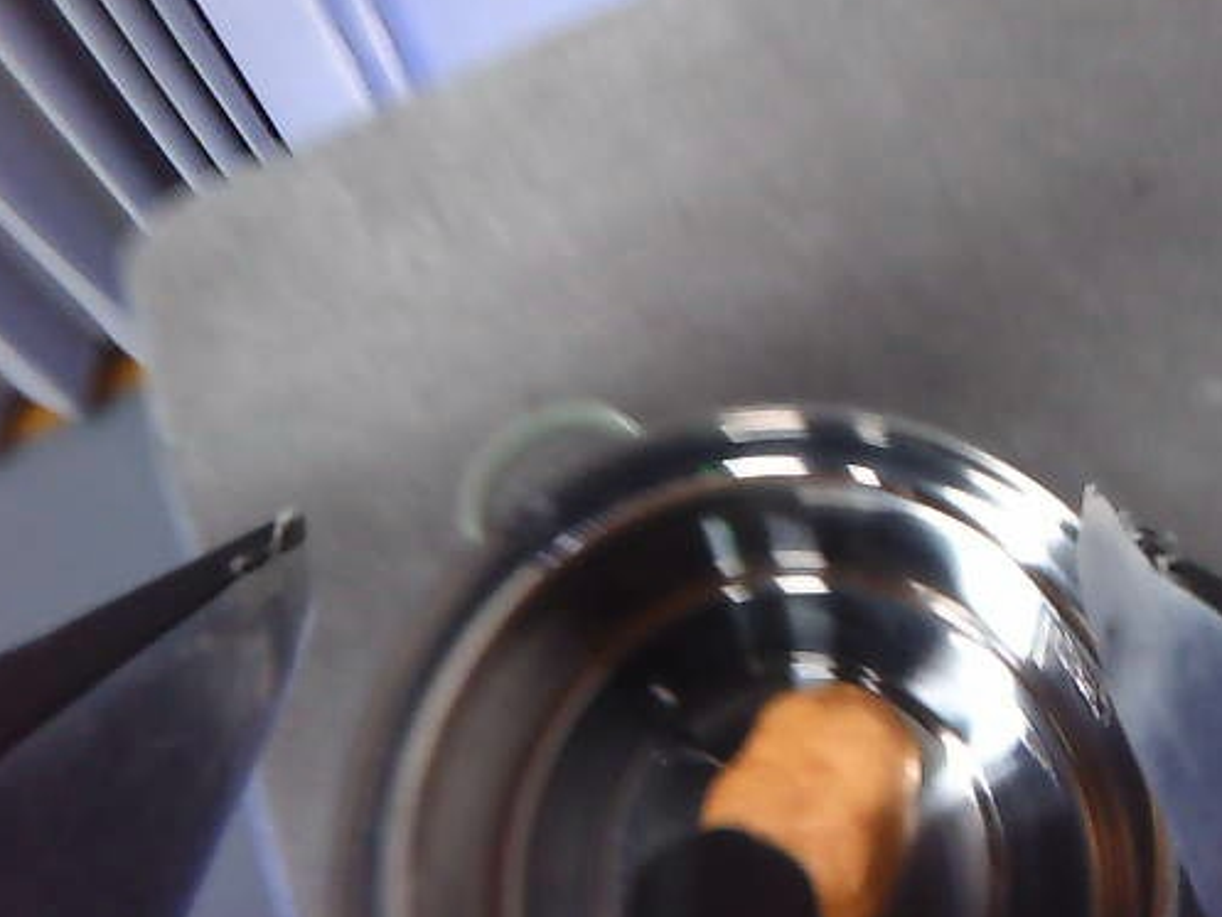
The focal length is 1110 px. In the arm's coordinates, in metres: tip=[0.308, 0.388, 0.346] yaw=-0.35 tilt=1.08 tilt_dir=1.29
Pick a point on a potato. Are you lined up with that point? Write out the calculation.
Potato: at (815, 780)
Going straight down, the gripper lands at: (775, 877)
Offset right in the image ≈ 0.009 m
Offset up in the image ≈ 0.046 m
Image right, in the arm's axes = (cos(yaw), sin(yaw)) = (cos(-0.35), sin(-0.35)) = (0.939, -0.343)
Image up, in the arm's axes = (-sin(yaw), cos(yaw)) = (0.343, 0.939)
Move = offset right * image right + offset up * image up = 0.009 * (0.939, -0.343) + 0.046 * (0.343, 0.939) = (0.024, 0.040) m
New position = tip + move = (0.308, 0.388) + (0.024, 0.040) = (0.332, 0.428) m
Distance to move = sqrt(0.024^2 + 0.040^2) = 0.047 m
Lined up (within 0.02 m)? 0.047 >= 0.02, so no
